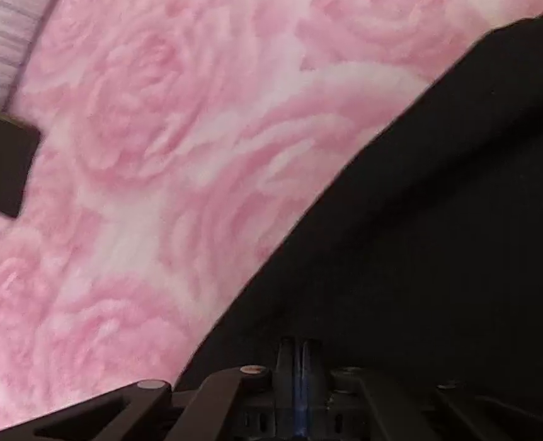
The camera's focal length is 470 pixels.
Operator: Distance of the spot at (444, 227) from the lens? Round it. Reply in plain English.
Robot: The camera is 0.15 meters from the spot at (444, 227).
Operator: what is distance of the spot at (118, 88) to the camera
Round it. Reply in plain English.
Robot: 0.27 meters.
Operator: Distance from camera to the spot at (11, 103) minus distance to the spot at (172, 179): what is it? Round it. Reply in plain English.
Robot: About 0.12 meters further away.
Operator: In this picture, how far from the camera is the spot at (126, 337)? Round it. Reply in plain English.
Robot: It's roughly 0.24 meters from the lens.
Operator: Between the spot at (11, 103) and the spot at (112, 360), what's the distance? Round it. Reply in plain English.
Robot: 0.25 meters or so.
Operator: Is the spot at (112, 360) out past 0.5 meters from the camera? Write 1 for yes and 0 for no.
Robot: 0
